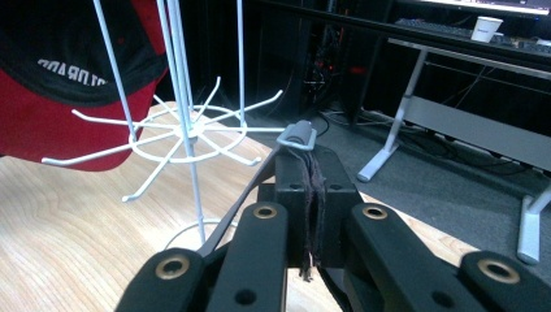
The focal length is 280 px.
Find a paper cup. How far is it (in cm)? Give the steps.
Position in the image: (486, 26)
Edge pixels: (476, 26), (495, 32)
Size in the image = √((495 - 476)² + (32 - 26)²) = 20 px
Actual size ≈ 6.7 cm
Distance = focal length · actual size / size in the image = 280 · 6.7 / 20 = 93.8 cm
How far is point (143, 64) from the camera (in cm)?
32.0
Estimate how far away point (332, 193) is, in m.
0.079
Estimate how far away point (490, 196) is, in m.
1.477
